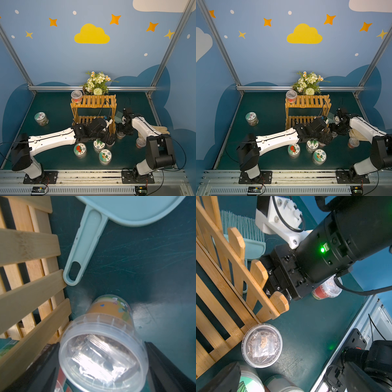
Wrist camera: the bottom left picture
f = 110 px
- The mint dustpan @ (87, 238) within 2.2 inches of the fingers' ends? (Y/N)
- N
